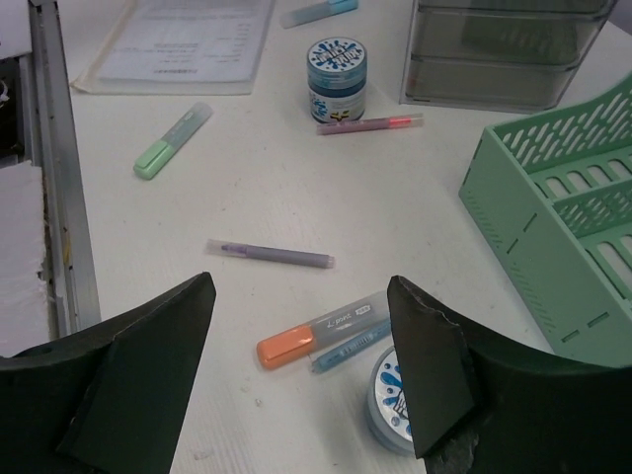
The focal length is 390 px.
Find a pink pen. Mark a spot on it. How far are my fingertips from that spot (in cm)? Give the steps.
Where the fingertips would meet: at (299, 285), depth ≈ 14.9 cm
Pink pen: at (407, 120), depth ≈ 43.0 cm
Forward = object depth - fingertip depth = 43.0 - 14.9 = 28.1 cm
Right of the fingertips ≈ 10.8 cm
Down from the fingertips ≈ -15.2 cm
Total distance = √(forward² + right² + down²) = √(28.1² + 10.8² + (-15.2)²) = 33.7 cm
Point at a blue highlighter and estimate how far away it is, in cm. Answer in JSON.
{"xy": [301, 15], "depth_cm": 55.5}
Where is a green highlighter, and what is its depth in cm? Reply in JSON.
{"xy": [161, 152], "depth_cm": 42.2}
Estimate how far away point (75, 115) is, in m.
0.483
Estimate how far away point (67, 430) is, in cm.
6.3
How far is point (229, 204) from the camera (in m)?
0.396
